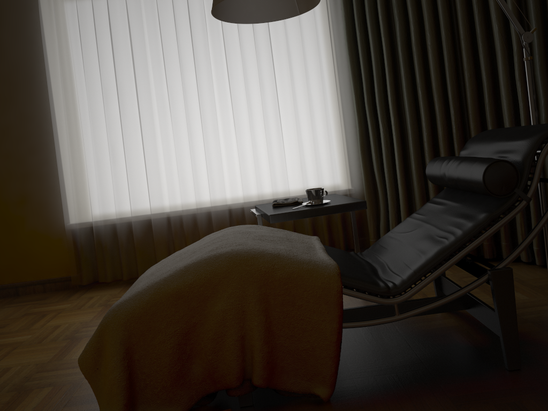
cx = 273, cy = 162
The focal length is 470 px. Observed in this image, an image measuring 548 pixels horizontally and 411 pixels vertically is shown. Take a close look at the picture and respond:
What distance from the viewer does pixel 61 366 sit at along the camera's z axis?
207 centimetres

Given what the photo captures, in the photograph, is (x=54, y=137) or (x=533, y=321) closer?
(x=533, y=321)

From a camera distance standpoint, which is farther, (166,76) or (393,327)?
(166,76)

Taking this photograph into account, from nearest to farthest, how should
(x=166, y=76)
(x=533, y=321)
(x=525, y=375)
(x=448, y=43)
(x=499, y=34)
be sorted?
(x=525, y=375)
(x=533, y=321)
(x=499, y=34)
(x=448, y=43)
(x=166, y=76)

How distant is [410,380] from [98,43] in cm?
289

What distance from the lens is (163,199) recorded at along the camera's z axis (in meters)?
3.39

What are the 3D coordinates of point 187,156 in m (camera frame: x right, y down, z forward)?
(-0.62, -0.05, 3.39)

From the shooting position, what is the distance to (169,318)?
1537 millimetres

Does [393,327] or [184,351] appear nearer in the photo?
[184,351]

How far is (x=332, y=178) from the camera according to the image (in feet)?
11.1

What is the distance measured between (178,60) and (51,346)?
6.50 ft

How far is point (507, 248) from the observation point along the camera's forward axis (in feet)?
9.10

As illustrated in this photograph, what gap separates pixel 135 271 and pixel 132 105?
3.89 feet

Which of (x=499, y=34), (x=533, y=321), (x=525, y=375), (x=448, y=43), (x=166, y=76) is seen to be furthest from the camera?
(x=166, y=76)

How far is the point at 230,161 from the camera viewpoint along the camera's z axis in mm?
3382

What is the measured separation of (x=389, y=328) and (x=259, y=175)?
159cm

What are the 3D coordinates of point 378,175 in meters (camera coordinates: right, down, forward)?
(0.71, 0.09, 3.22)

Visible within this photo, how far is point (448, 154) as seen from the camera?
9.49 feet

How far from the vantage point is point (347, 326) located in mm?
1577

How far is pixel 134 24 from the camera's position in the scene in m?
3.33

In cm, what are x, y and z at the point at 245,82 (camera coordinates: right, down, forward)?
(-20, -57, 335)

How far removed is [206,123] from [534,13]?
2.11 metres

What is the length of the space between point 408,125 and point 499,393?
1.83 metres
